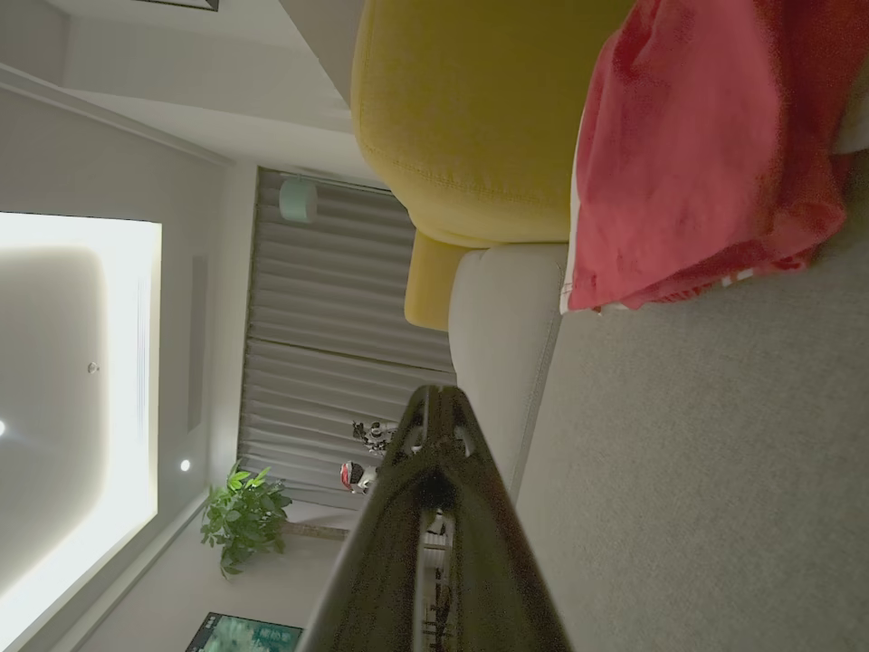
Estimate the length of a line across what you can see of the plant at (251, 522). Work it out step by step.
Physical size ~ 60.6 cm
Edges: (203, 514), (282, 527)
Size in the image = sqrt((282 - 203)**2 + (527 - 514)**2) = 80 px
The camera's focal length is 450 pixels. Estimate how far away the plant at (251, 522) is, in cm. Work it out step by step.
Distance = focal length * physical size / size in the image = 450 * 60.6 / 80 = 340.9 cm
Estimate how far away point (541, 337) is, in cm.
69.0
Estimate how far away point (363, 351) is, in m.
3.995
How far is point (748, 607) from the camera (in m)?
0.174
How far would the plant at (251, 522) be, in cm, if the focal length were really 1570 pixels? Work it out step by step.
Distance = focal length * physical size / size in the image = 1570 * 60.6 / 80 = 1189.3 cm
